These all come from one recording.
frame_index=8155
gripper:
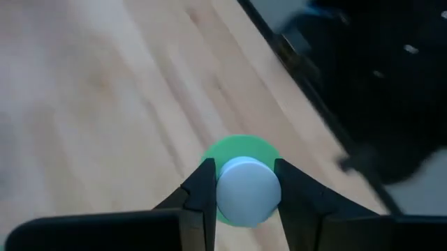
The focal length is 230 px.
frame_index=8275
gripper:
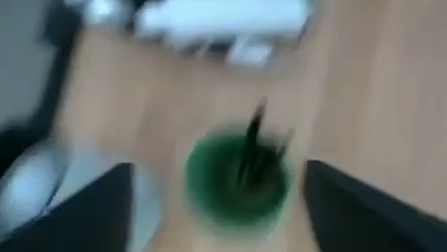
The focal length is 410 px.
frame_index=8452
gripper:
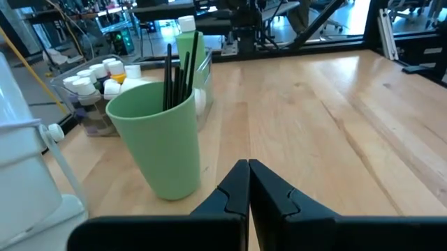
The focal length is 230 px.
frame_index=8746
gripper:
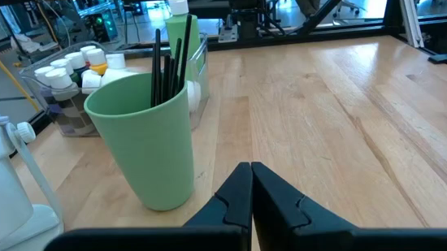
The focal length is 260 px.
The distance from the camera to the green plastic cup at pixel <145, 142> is 21.6 centimeters.
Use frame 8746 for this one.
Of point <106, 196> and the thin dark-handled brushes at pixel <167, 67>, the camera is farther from point <106, 196>.
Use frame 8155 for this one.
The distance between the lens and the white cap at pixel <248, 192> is 9.3 centimeters.
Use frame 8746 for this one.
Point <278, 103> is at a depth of 43.5 centimeters.
